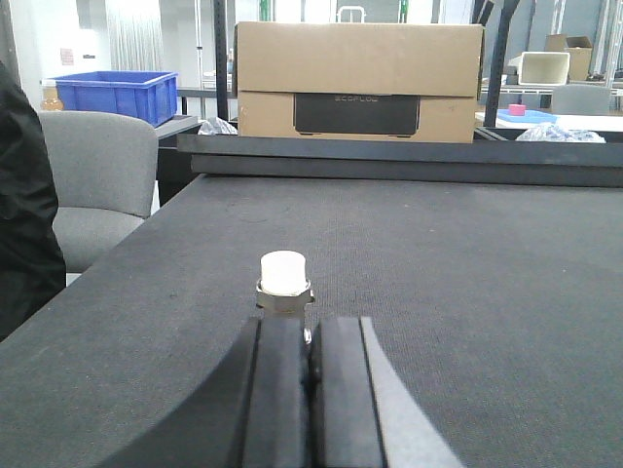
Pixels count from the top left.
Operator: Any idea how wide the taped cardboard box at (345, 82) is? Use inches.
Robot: 8.2 inches
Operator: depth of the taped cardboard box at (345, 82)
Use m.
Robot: 0.885 metres
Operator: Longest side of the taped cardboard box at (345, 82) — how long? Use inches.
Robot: 17.7 inches
